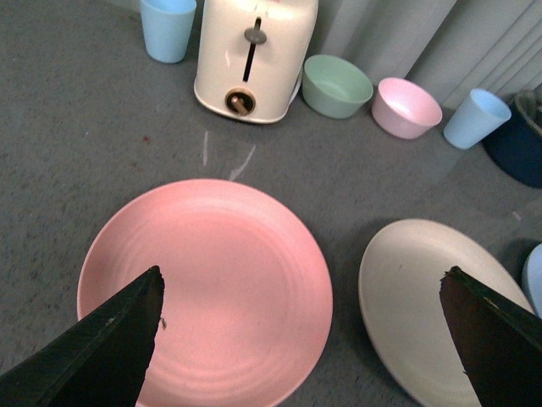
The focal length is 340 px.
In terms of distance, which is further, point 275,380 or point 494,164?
point 494,164

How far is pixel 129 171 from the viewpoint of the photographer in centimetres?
37.9

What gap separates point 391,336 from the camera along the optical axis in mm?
336

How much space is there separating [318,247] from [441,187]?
0.284 metres

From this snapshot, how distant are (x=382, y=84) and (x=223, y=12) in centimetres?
32.7

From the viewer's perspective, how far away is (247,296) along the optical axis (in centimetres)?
32.8

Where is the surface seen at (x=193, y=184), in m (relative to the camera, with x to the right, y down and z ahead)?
(-0.082, -0.026, 0.359)

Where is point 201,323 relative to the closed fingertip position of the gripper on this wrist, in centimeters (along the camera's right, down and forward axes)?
(-7.0, 8.0, 19.7)

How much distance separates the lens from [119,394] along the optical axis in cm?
7.7

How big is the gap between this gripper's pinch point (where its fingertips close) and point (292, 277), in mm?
249

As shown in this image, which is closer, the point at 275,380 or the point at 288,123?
the point at 275,380

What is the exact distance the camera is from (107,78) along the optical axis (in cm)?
46.0

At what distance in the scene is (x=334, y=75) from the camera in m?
0.591

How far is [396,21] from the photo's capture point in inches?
22.17

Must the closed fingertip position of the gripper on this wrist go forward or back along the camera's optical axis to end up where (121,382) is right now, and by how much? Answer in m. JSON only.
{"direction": "back", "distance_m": 0.024}

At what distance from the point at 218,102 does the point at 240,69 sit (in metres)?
0.058

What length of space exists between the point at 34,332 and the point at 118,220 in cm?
11.1

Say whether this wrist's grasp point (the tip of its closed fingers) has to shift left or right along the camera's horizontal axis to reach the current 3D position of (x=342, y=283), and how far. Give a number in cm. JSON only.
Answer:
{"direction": "right", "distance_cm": 6.9}

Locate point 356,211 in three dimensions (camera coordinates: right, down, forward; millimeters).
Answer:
(112, 4, 440)

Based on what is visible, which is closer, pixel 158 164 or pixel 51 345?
pixel 51 345

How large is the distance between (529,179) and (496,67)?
0.207 m

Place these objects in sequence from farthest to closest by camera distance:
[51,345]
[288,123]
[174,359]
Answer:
1. [288,123]
2. [174,359]
3. [51,345]

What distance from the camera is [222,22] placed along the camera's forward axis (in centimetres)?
36.7

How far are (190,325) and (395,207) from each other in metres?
0.312

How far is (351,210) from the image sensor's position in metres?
0.437

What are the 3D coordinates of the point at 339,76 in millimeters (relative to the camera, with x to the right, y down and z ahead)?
(120, -231, 590)

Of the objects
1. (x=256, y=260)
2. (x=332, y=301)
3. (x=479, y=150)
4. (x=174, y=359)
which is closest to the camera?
(x=174, y=359)
